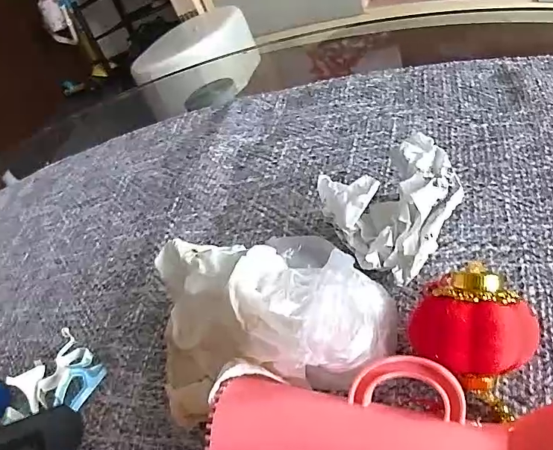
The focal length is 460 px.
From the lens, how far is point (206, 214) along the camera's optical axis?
0.759 feet

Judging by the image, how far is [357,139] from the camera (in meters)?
0.231

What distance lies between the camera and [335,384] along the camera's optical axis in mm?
112

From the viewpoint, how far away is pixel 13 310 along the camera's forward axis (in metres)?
0.261

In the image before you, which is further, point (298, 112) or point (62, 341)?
point (298, 112)

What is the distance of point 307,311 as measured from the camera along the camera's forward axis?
117 millimetres

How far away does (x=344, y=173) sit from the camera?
0.215m

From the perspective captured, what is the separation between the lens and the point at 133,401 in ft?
0.550

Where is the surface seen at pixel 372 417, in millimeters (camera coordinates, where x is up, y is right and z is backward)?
(-46, 22, -101)

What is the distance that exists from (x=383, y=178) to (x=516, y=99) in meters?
0.090

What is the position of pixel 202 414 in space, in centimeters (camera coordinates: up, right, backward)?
(-6.1, -2.7, -14.4)

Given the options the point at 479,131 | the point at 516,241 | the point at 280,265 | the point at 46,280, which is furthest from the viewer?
the point at 46,280

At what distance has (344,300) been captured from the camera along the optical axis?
117mm

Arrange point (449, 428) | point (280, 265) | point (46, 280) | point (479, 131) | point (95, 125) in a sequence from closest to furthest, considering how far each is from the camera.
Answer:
point (449, 428) → point (280, 265) → point (479, 131) → point (46, 280) → point (95, 125)

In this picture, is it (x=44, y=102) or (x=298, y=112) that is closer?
(x=298, y=112)

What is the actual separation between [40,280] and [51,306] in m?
0.037

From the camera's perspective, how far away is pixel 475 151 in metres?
0.196

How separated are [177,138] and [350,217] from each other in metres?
0.193

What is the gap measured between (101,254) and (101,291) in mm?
32

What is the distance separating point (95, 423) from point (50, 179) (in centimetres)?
27.3

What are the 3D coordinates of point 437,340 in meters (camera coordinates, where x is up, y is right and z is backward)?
(-0.029, 0.041, -0.109)

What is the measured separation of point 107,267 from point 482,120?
0.679 feet

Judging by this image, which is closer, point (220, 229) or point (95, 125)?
point (220, 229)
